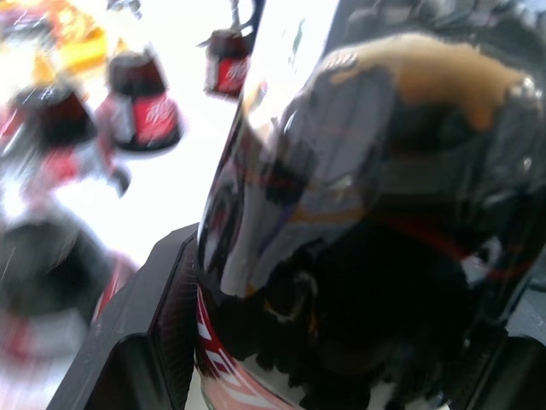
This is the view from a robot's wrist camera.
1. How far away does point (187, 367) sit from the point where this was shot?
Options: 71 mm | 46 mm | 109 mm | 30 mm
71 mm
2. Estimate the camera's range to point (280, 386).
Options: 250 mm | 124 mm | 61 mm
61 mm
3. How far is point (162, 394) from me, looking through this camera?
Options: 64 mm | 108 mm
64 mm
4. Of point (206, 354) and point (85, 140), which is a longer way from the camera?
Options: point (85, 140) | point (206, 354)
point (85, 140)
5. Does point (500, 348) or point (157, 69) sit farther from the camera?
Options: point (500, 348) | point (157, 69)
point (157, 69)
